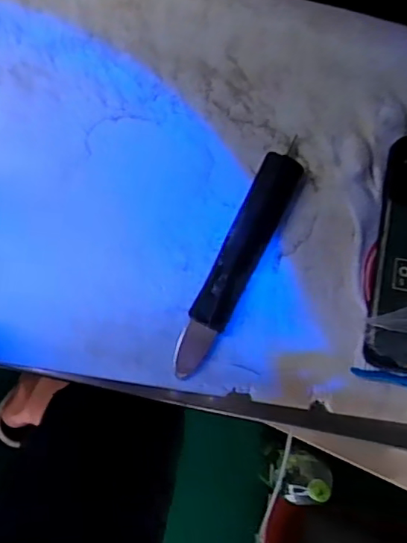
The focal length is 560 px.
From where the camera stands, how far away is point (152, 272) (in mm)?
392

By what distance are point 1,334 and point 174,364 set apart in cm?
11.8

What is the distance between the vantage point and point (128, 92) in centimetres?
39.6

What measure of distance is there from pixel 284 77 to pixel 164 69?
0.290ft

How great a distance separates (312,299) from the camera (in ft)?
1.313

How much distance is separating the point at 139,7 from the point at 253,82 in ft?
0.325

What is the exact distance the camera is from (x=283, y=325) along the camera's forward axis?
0.393m

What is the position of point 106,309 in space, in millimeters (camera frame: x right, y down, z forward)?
(-67, 26, 385)

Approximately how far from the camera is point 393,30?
0.439 meters

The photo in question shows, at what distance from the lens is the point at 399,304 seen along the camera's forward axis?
1.274 feet

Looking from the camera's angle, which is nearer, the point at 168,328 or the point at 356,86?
the point at 168,328

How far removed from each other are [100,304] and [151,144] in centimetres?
12.0

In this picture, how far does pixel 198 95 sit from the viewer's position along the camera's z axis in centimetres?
40.5

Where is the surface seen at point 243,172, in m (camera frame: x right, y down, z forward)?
(0.028, -0.070, 0.402)

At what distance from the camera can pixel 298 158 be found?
41.3cm

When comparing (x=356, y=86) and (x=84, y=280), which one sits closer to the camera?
(x=84, y=280)

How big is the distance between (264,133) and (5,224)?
0.196 m

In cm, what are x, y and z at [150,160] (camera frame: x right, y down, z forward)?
(-3.8, -7.9, 39.8)

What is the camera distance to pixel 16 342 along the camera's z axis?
1.213ft

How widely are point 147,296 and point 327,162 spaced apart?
0.533 feet
